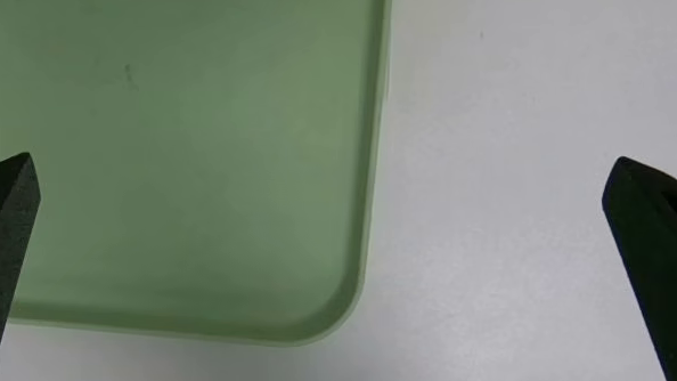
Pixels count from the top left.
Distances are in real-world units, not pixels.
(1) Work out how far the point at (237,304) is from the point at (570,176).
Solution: Taking depth into account, the point at (237,304) and the point at (570,176) are 15.8 cm apart.
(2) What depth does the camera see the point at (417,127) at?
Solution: The picture puts the point at (417,127) at a depth of 33.0 cm.
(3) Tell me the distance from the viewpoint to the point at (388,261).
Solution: The point at (388,261) has a depth from the camera of 33.7 cm.
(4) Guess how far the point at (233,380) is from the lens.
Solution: In camera coordinates, the point at (233,380) has a depth of 34.0 cm.
